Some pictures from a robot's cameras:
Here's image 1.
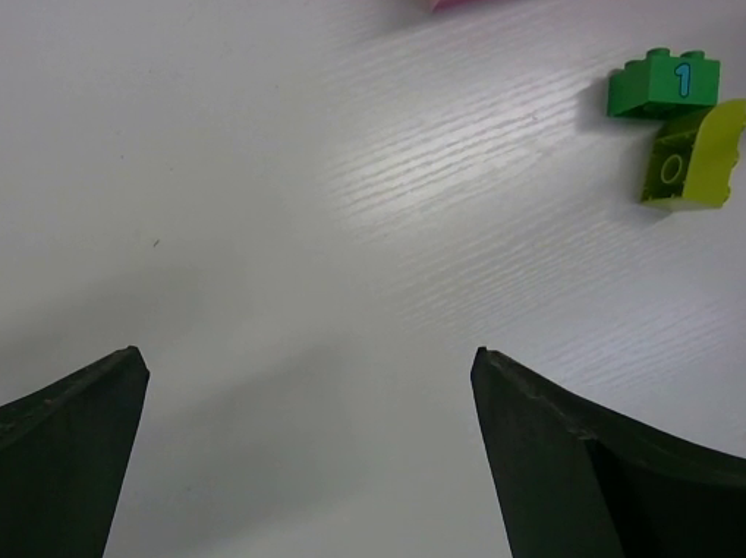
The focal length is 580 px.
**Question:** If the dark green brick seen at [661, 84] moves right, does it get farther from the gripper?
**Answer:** Yes.

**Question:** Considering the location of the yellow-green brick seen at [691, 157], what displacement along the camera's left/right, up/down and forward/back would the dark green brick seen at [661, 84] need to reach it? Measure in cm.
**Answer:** Right: 1.6 centimetres, down: 2.9 centimetres and forward: 0.6 centimetres.

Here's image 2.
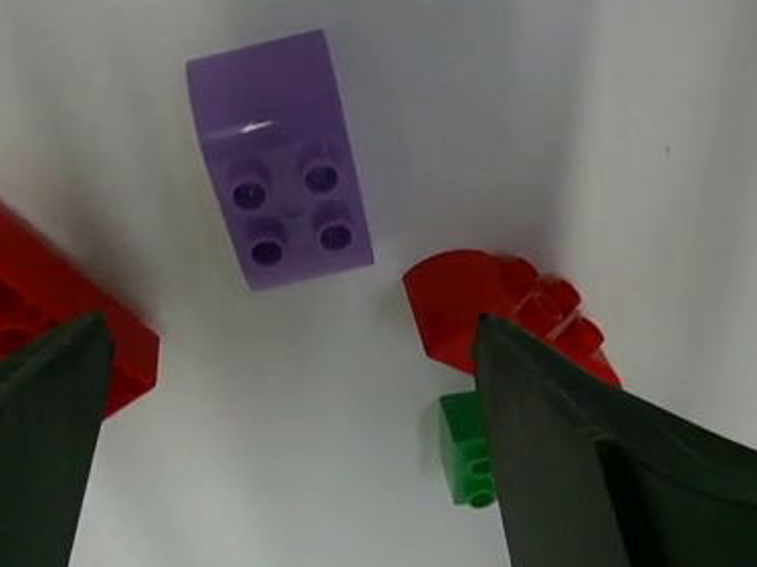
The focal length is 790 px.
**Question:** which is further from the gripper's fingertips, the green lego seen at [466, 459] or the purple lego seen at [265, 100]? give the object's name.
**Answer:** The green lego.

